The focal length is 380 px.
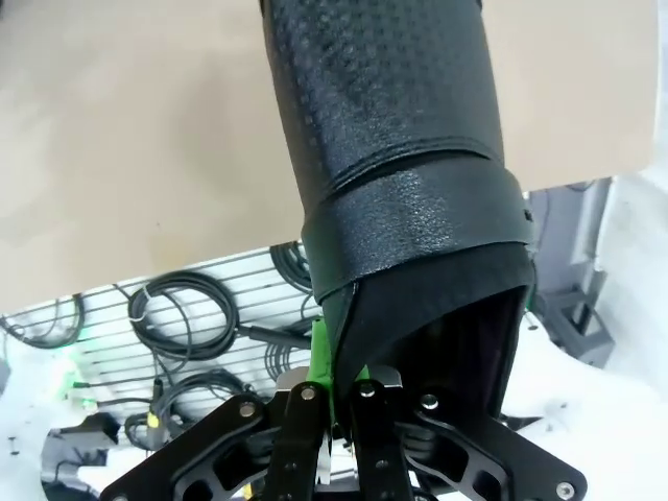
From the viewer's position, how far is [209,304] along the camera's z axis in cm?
57.0

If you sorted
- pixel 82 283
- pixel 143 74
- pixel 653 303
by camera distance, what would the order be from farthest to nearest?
pixel 653 303 → pixel 82 283 → pixel 143 74

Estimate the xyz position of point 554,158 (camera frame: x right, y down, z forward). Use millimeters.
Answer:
(237, -109, 351)

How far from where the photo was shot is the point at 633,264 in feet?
4.350

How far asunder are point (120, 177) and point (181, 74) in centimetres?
11.1

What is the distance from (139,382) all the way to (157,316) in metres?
0.184

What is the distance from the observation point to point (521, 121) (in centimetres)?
32.5

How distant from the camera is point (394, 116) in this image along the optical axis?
0.312 feet

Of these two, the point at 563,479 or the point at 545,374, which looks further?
the point at 545,374

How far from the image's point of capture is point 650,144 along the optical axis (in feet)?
1.159

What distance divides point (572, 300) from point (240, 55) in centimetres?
197.7

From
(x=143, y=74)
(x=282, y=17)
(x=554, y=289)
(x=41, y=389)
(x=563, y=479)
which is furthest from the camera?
(x=554, y=289)

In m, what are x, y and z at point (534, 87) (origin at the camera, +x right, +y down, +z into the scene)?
(0.195, -0.168, 0.306)

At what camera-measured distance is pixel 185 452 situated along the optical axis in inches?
3.31

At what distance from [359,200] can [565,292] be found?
2.055 metres

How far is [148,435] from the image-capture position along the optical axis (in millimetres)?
698

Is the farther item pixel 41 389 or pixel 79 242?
pixel 41 389

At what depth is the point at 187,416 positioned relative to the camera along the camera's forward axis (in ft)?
2.321

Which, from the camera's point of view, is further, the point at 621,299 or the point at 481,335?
the point at 621,299

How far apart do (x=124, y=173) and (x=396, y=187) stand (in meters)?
0.299

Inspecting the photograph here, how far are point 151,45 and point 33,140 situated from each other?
5.92 inches

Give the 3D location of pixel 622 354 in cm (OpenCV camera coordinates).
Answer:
(151.5, 49.9, 153.8)

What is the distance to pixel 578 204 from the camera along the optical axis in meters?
1.456
